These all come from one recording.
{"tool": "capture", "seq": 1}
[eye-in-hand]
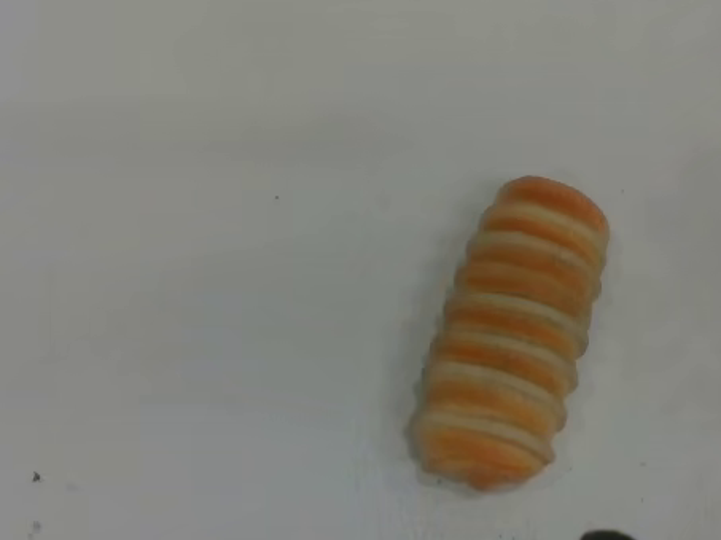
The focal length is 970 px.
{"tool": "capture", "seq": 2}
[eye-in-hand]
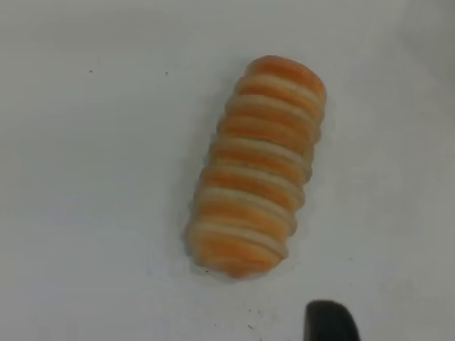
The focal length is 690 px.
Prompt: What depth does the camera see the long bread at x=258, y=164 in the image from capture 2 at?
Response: 40.9 cm

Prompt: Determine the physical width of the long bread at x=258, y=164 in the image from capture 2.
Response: 6.3 cm

